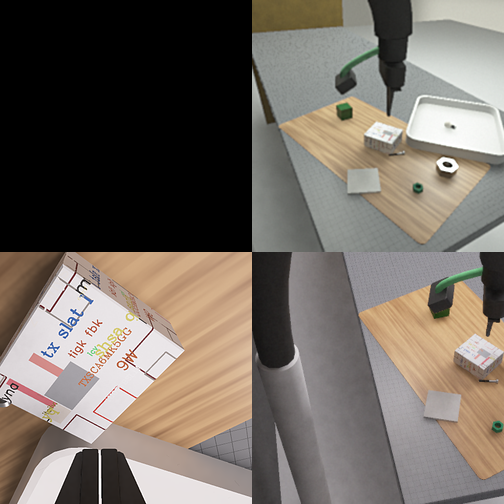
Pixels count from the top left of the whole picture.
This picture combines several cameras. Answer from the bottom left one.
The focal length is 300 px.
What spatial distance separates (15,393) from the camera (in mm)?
145

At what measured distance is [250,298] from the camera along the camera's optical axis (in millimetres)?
166

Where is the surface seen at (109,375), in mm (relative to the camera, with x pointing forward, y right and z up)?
(144, -8, 1)

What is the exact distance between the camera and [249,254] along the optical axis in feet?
0.504

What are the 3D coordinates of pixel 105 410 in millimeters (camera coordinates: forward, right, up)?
(156, -11, -17)

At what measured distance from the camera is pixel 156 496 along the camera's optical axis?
25.2cm

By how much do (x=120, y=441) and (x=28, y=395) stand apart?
0.245 ft

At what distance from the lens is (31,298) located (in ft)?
0.505

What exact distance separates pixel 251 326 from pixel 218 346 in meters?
0.020

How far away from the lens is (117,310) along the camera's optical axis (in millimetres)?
127

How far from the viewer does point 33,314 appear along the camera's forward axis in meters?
0.124

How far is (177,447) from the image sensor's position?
221 mm

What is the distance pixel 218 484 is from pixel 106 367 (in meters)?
0.126

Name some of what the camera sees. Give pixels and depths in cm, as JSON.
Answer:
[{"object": "box", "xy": [83, 351], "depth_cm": 13.6}]
